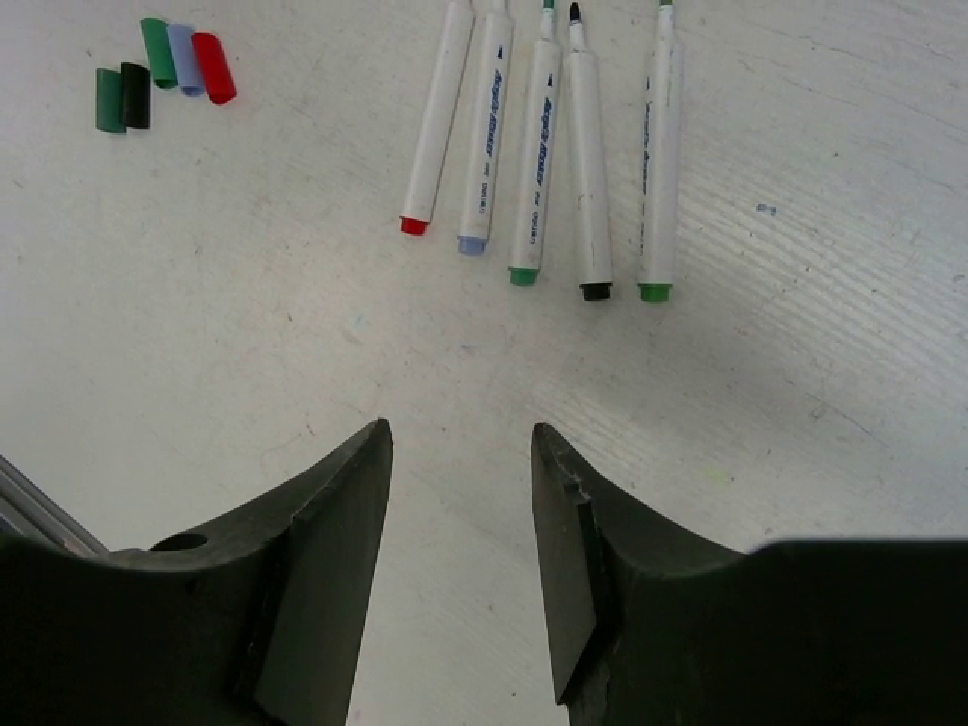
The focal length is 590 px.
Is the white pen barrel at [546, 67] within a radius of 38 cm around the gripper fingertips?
yes
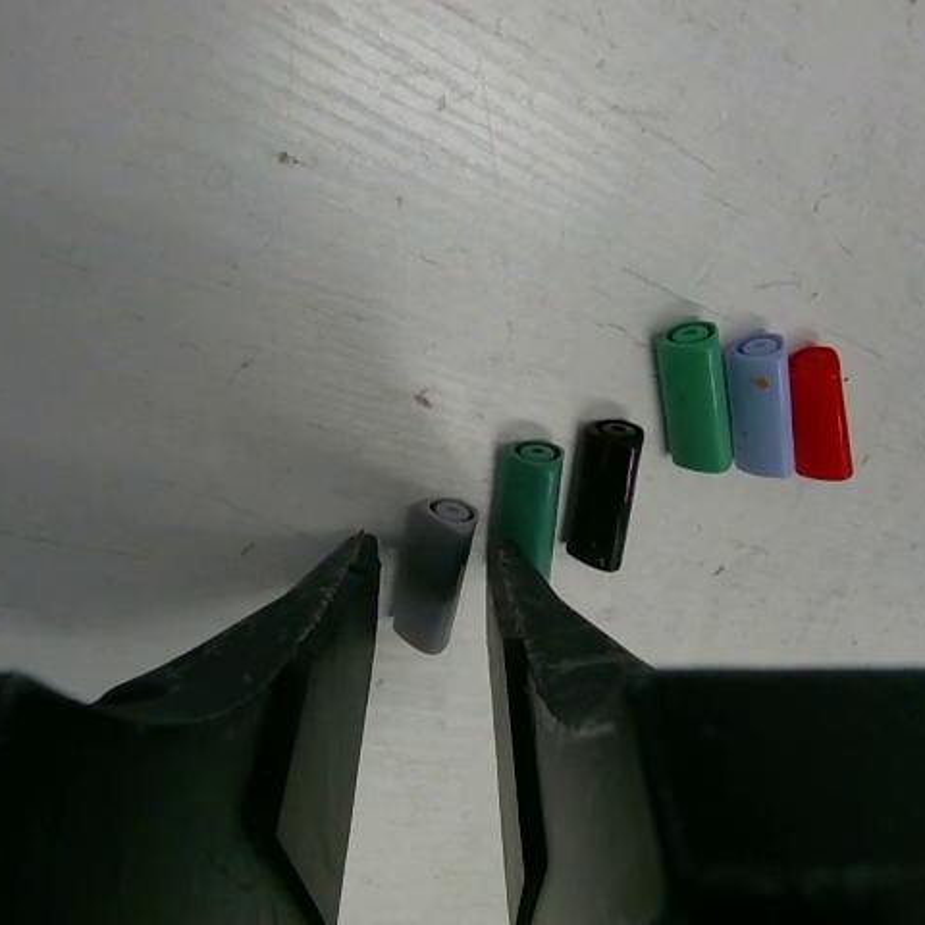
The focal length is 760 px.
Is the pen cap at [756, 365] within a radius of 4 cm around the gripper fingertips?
no
